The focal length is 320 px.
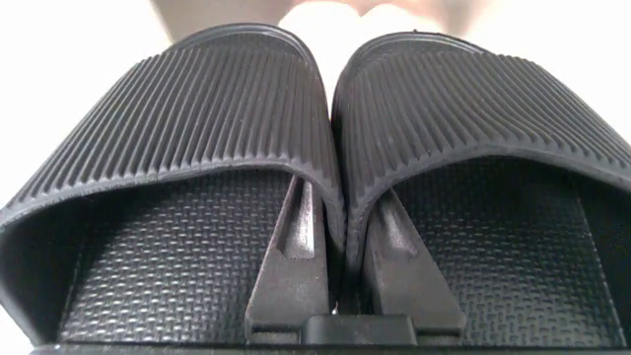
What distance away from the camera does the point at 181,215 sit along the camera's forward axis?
0.12 m

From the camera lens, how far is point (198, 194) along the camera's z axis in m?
0.12
